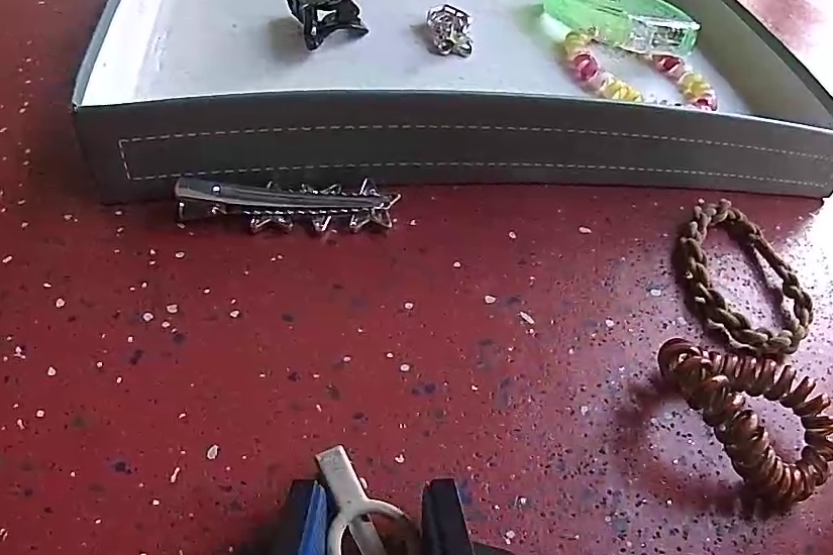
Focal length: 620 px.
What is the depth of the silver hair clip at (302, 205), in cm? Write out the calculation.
True size: about 6.1 cm
Opposite edges: (178, 204), (391, 206)
Size in pixels = sqrt((391 - 178)^2 + (206 - 204)^2) = 213 px
Distance = focal length * true size / size in pixels = 620 * 6.1 / 213 = 17.8 cm
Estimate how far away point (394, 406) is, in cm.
14.6
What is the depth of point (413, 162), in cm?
18.0
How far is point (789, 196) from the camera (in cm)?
21.2
